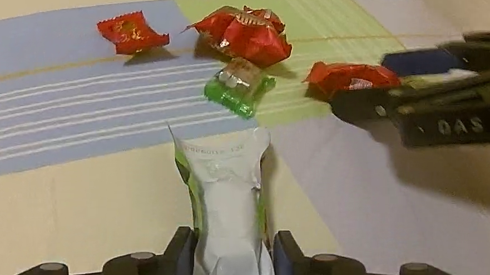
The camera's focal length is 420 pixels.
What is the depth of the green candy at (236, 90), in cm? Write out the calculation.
Physical size ≈ 3.1 cm
Edges: (225, 108), (252, 65)
Size in the image = sqrt((252 - 225)^2 + (108 - 65)^2) = 51 px
Distance from the camera = focal length * physical size / size in the image = 420 * 3.1 / 51 = 25.5 cm
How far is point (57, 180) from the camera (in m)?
0.184
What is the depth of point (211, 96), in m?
0.238
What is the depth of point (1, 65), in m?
0.230
